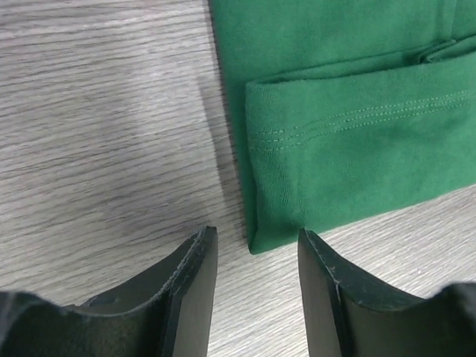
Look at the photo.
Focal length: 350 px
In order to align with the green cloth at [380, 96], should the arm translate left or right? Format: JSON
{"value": "right"}
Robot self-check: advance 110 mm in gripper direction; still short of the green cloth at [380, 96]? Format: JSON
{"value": false}
